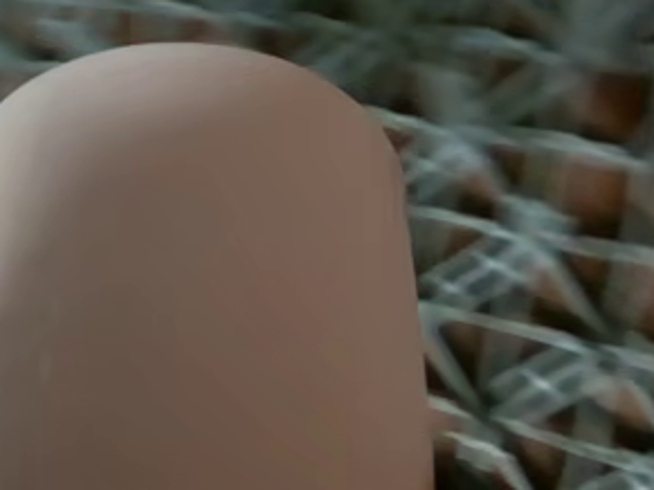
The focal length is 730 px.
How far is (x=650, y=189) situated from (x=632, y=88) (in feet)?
0.132

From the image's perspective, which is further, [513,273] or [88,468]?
[513,273]

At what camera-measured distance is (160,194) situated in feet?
0.268

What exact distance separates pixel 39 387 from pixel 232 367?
21mm

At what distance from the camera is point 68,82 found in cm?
9.0

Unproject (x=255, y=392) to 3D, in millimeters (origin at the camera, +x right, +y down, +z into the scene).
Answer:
(-8, 16, 77)

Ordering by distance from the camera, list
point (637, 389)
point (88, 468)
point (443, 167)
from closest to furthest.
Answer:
1. point (88, 468)
2. point (637, 389)
3. point (443, 167)

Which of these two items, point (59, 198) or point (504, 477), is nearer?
point (59, 198)

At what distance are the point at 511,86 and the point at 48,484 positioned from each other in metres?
0.280

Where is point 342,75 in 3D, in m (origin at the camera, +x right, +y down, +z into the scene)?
(0.005, -0.075, 0.333)

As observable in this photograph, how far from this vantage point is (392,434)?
0.285ft

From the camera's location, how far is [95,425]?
0.235ft

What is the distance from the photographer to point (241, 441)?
7.4 centimetres

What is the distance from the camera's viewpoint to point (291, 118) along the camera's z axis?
0.093 m

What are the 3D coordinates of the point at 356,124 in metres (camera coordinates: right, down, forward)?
(0.003, -0.016, 0.102)

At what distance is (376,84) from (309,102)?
0.240m

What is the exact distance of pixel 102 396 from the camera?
7.3cm

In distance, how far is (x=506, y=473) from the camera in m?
0.301

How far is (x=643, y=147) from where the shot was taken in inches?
11.89

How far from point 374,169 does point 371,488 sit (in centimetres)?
4.3

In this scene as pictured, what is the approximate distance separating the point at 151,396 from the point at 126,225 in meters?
0.020

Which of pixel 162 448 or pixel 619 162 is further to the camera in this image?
pixel 619 162

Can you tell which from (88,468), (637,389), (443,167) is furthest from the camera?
(443,167)
